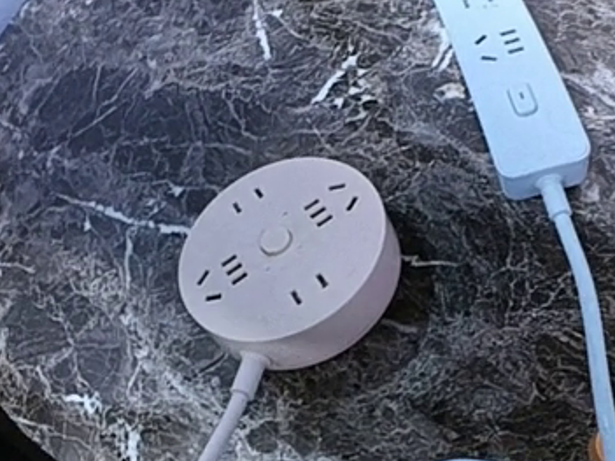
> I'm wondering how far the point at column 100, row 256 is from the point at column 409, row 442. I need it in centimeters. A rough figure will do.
22 cm
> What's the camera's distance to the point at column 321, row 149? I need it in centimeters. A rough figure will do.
33 cm
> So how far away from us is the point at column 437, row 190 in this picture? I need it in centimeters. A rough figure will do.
29 cm
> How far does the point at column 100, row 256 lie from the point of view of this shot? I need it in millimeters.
360 mm
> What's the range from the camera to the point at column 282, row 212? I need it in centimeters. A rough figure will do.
27 cm
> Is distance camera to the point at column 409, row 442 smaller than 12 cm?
no
